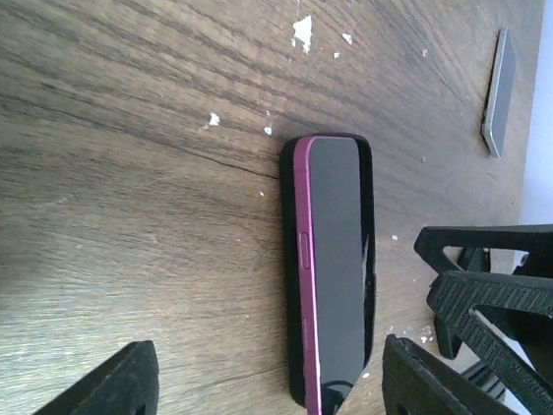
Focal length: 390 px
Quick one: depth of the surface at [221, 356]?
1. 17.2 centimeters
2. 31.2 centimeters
1.
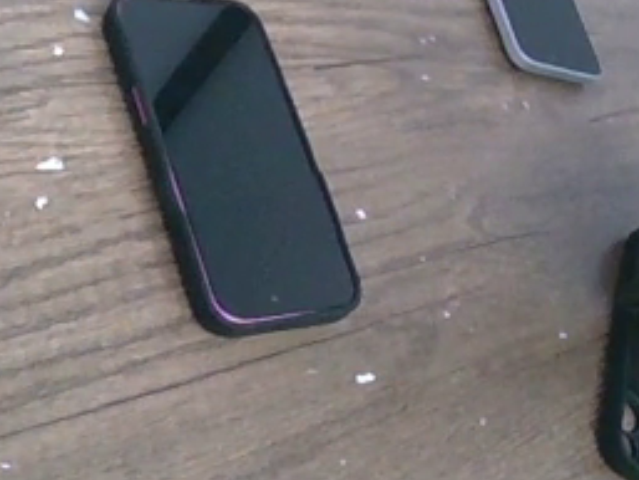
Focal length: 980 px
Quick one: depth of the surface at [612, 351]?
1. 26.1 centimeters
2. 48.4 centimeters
2.
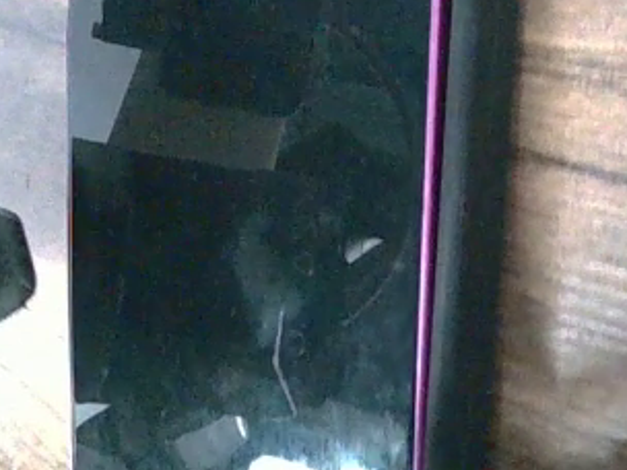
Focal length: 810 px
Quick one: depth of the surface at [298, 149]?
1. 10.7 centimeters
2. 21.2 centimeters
1.
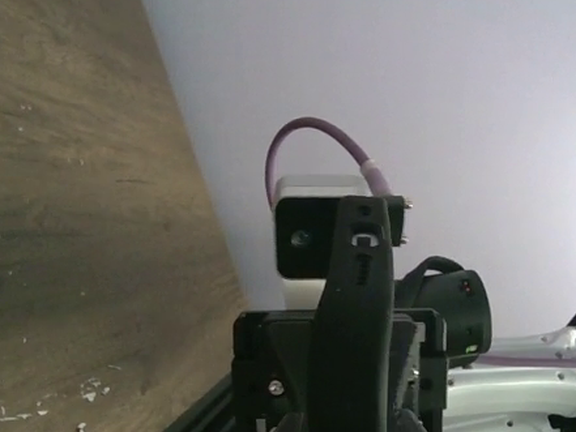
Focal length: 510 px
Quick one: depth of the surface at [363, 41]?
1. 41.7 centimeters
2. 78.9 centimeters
2.
